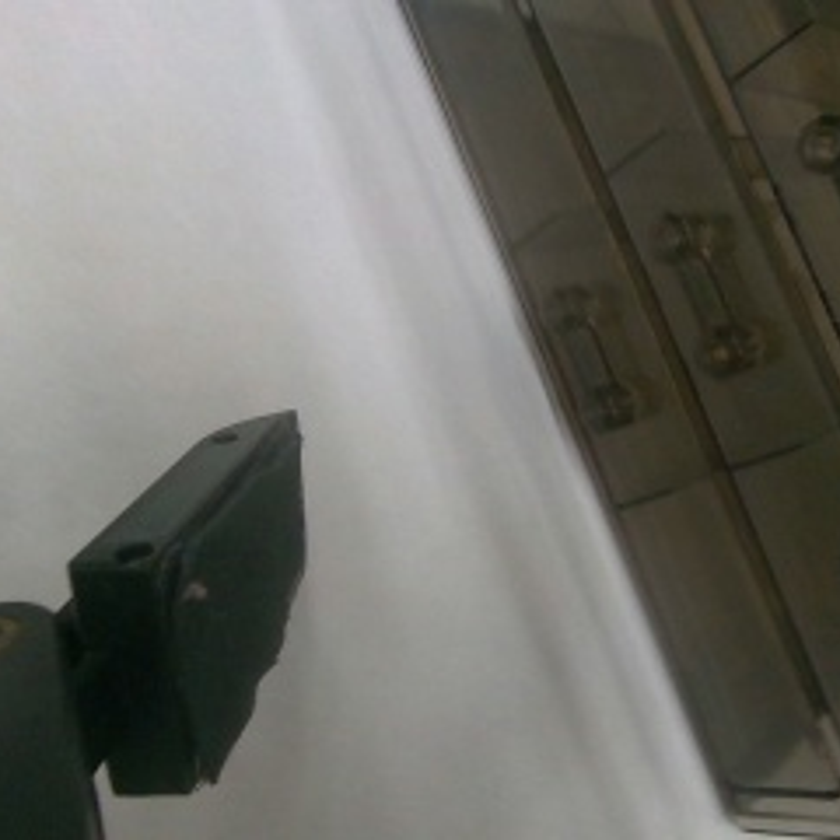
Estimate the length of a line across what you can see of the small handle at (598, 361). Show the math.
Real size: about 3.5 cm
Edges: (572, 285), (619, 424)
Apparent size = sqrt((619 - 572)^2 + (424 - 285)^2) = 147 px
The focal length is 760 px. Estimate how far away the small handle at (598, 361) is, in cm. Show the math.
Distance from the camera = focal length * real size / apparent size = 760 * 3.5 / 147 = 18.1 cm
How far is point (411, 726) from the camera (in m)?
0.141
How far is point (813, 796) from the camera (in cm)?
16.5
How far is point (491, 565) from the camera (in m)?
0.164
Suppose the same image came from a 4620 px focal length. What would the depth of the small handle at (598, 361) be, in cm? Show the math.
Distance from the camera = focal length * real size / apparent size = 4620 * 3.5 / 147 = 110.0 cm
